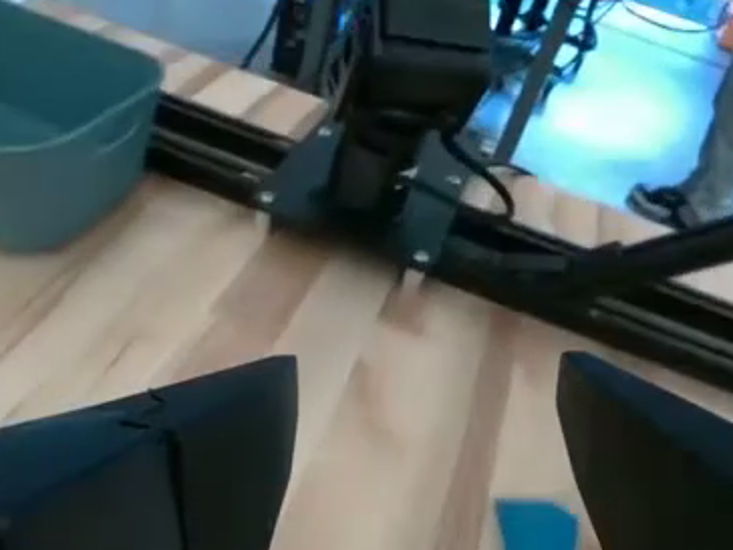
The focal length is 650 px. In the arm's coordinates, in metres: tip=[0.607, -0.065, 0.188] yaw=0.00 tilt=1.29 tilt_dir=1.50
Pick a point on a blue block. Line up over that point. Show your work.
Blue block: at (536, 524)
Going straight down, the gripper lands: below the image
Offset right in the image ≈ 0.118 m
Offset up in the image ≈ 0.100 m
Image right, in the arm's axes = (cos(yaw), sin(yaw)) = (cos(0.00), sin(0.00)) = (1.000, 0.000)
Image up, in the arm's axes = (-sin(yaw), cos(yaw)) = (0.000, 1.000)
Move = offset right × image right + offset up × image up = 0.118 × (1.000, 0.000) + 0.100 × (0.000, 1.000) = (0.118, 0.100) m
Target = tip + move = (0.607, -0.065) + (0.118, 0.100) = (0.725, 0.035) m
Distance to move = √(0.118² + 0.100²) = 0.155 m
Already lined up (within 0.02 m)? 0.155 ≥ 0.02, so no
